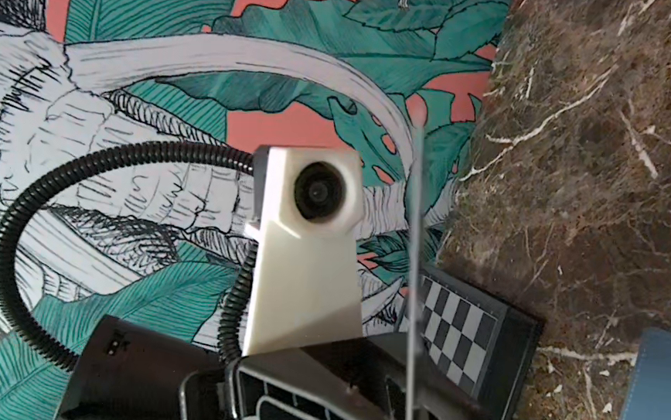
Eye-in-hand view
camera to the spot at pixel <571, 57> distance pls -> 20.5 in
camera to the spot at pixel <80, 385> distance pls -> 9.2 in
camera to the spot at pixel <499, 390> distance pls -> 16.7 in
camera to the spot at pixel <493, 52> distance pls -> 31.4 in
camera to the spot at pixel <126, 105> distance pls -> 27.0 in
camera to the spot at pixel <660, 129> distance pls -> 14.3 in
